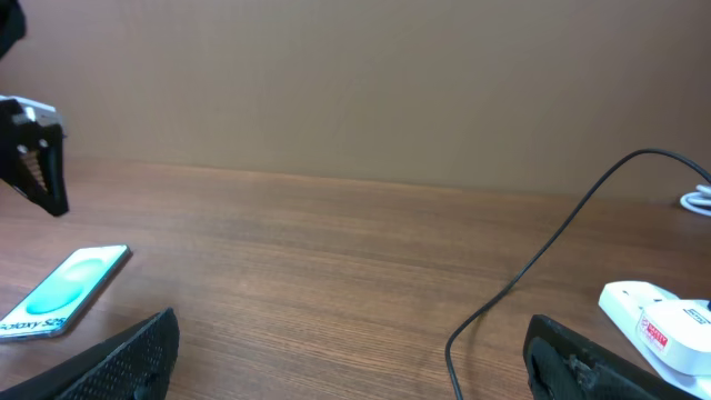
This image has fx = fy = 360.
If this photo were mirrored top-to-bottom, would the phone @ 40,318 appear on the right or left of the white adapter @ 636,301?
Left

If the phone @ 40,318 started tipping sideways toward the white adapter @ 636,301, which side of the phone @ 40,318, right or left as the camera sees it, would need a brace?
Right

